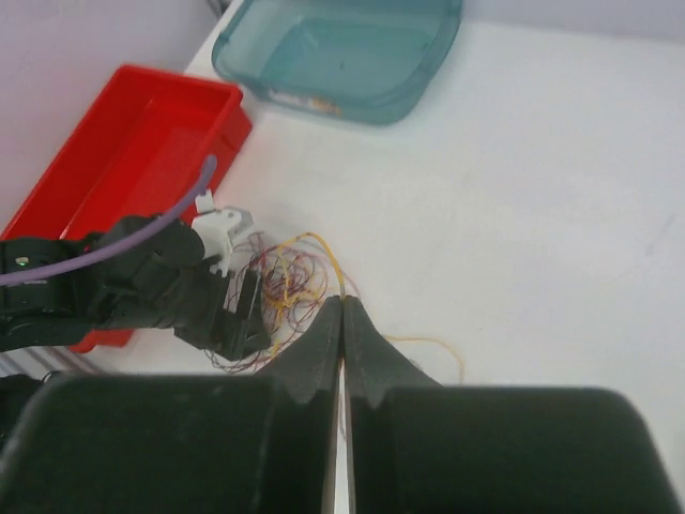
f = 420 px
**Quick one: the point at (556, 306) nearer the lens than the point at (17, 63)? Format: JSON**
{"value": true}

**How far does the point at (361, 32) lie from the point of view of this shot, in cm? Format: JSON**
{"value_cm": 70.4}

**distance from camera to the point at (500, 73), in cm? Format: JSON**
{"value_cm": 59.6}

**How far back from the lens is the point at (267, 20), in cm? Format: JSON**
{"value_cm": 73.5}

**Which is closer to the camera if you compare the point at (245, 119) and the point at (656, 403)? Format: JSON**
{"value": "point at (656, 403)"}

